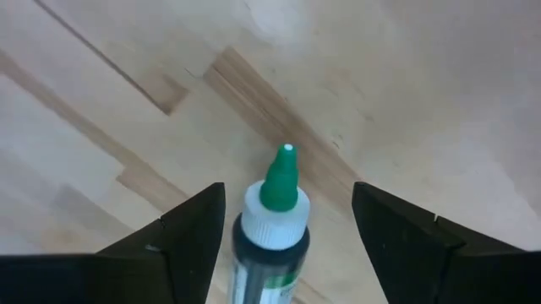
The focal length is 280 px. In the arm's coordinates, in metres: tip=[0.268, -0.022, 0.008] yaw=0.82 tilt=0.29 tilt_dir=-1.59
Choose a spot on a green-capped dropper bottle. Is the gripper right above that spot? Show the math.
Green-capped dropper bottle: pixel (271, 236)
Going straight down, the gripper lands at: (295, 199)
Error right in the image ≈ -0.007 m
Error up in the image ≈ -0.010 m
Image right, in the arm's axes = (cos(yaw), sin(yaw)) = (cos(0.82), sin(0.82)) = (0.682, 0.731)
Image up, in the arm's axes = (-sin(yaw), cos(yaw)) = (-0.731, 0.682)
Move = error right · image right + error up · image up = -0.007 · (0.682, 0.731) + (-0.010) · (-0.731, 0.682) = (0.003, -0.012) m
New position = tip + move = (0.268, -0.022) + (0.003, -0.012) = (0.271, -0.034) m
Length of the move = √(0.003² + (-0.012)²) = 0.012 m
Lined up (within 0.02 m)? 0.012 < 0.02, so yes
